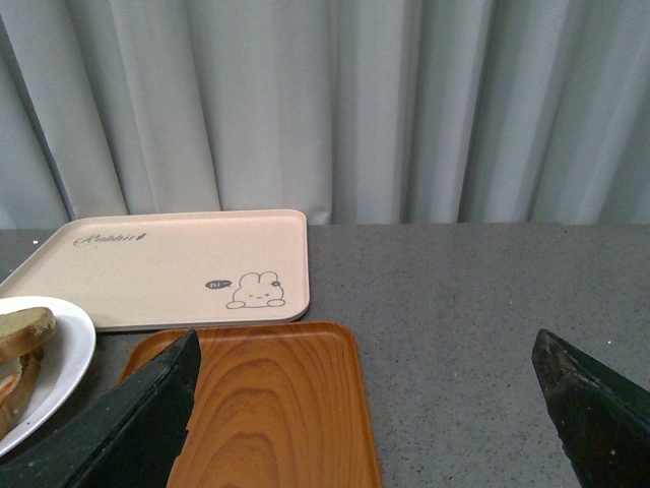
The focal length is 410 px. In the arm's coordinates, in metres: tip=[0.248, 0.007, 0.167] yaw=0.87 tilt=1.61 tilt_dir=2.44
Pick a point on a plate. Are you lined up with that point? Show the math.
Plate: at (68, 350)
Where the gripper would land if lowered straight down: below the picture
Error right in the picture ≈ -0.266 m
Error up in the picture ≈ 0.223 m
Picture right, in the arm's axes = (cos(yaw), sin(yaw)) = (cos(0.87), sin(0.87)) = (0.645, 0.764)
Picture up, in the arm's axes = (-sin(yaw), cos(yaw)) = (-0.764, 0.645)
Move = error right × picture right + error up × picture up = -0.266 × (0.645, 0.764) + 0.223 × (-0.764, 0.645) = (-0.342, -0.059) m
Goal = tip + move = (0.248, 0.007) + (-0.342, -0.059) = (-0.094, -0.052) m
Distance to move = √((-0.342)² + (-0.059)²) = 0.347 m
Lined up (within 0.02 m)? 0.347 ≥ 0.02, so no
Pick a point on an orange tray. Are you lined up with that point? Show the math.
Orange tray: at (280, 419)
Where the gripper would land if lowered straight down: below the picture
Error right in the picture ≈ -0.053 m
Error up in the picture ≈ 0.157 m
Picture right, in the arm's axes = (cos(yaw), sin(yaw)) = (cos(0.87), sin(0.87)) = (0.645, 0.764)
Picture up, in the arm's axes = (-sin(yaw), cos(yaw)) = (-0.764, 0.645)
Move = error right × picture right + error up × picture up = -0.053 × (0.645, 0.764) + 0.157 × (-0.764, 0.645) = (-0.154, 0.061) m
Goal = tip + move = (0.248, 0.007) + (-0.154, 0.061) = (0.094, 0.068) m
Distance to move = √((-0.154)² + 0.061²) = 0.166 m
Lined up (within 0.02 m)? 0.166 ≥ 0.02, so no
